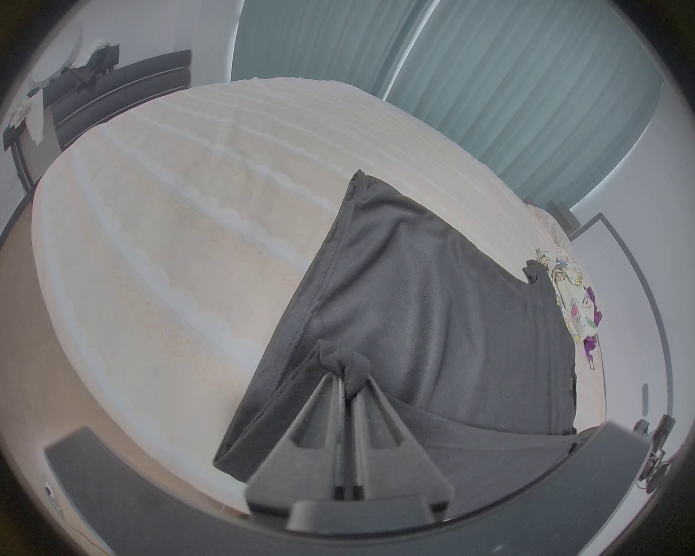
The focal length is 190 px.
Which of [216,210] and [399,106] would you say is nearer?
[216,210]

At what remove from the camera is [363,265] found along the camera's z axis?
163mm

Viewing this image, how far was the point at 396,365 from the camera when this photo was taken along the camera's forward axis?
0.408 feet

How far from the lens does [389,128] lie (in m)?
0.467

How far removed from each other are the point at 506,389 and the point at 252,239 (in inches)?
11.40

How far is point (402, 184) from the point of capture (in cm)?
28.2

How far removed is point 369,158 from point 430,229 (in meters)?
0.170

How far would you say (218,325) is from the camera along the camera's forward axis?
10.4cm

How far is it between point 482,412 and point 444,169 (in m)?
0.528

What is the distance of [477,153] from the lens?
111.6cm

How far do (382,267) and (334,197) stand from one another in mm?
98

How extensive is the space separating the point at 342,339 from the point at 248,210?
13.8cm

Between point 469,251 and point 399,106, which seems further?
point 399,106

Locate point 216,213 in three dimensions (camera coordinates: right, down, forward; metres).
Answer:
(-0.116, -0.057, 0.142)

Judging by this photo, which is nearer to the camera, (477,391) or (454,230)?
(477,391)

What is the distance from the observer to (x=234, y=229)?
0.461 ft

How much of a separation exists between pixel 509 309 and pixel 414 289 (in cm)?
17.3

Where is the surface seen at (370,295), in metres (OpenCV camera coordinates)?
(0.019, 0.014, 0.152)

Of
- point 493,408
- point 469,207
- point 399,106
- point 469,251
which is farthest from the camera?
point 399,106

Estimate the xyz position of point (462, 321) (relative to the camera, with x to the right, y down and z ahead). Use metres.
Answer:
(0.117, 0.044, 0.172)

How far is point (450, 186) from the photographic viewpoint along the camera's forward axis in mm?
375

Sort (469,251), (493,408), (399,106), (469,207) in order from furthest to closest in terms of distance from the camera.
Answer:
(399,106), (469,207), (469,251), (493,408)

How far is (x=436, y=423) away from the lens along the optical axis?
0.360 ft
